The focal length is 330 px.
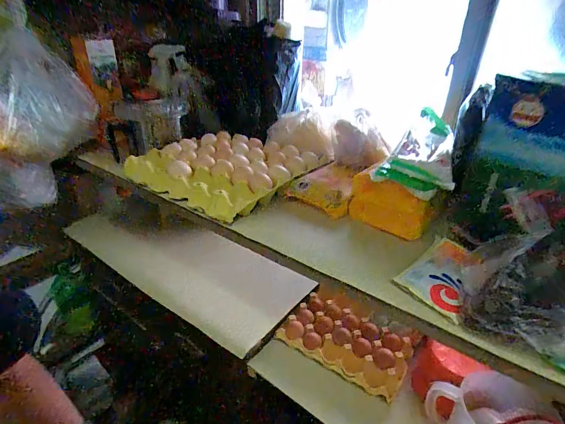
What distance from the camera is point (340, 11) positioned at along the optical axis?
3.624 feet

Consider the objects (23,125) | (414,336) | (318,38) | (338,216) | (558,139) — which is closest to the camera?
(558,139)

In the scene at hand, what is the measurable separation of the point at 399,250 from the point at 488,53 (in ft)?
1.813

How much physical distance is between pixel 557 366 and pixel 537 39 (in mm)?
713

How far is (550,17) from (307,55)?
41.96 inches

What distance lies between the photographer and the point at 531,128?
0.401 meters

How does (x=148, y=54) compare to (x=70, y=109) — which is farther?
(x=148, y=54)

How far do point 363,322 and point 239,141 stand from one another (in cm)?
51.1

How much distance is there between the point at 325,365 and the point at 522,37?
80.9 cm

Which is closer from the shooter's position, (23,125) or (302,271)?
(302,271)

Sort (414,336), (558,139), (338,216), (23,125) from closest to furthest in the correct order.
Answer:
1. (558,139)
2. (338,216)
3. (23,125)
4. (414,336)

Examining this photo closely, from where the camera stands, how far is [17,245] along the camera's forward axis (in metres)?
0.793

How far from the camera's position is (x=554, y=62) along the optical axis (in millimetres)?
753

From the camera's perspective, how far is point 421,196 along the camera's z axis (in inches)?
18.08

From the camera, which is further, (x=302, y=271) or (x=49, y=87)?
(x=49, y=87)

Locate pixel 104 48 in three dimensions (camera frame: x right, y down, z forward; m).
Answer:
(-0.374, -0.344, 0.701)

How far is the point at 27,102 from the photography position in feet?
2.094

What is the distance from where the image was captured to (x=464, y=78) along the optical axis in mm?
691

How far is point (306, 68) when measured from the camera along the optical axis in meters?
1.478

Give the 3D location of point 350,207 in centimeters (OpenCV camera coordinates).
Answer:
(10.8, -0.8, 52.3)

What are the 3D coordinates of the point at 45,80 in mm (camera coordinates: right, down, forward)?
(-453, -252, 636)

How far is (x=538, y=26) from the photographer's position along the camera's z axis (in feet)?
2.216

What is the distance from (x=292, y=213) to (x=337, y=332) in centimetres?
35.0
